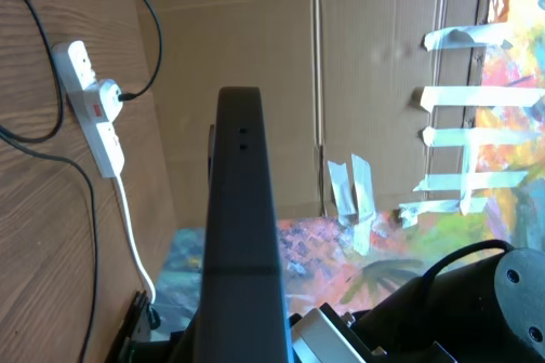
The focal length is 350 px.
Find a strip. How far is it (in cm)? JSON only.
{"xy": [483, 96], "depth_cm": 95.0}
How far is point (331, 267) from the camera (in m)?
1.17
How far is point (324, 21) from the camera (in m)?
0.88
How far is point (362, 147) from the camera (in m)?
1.01
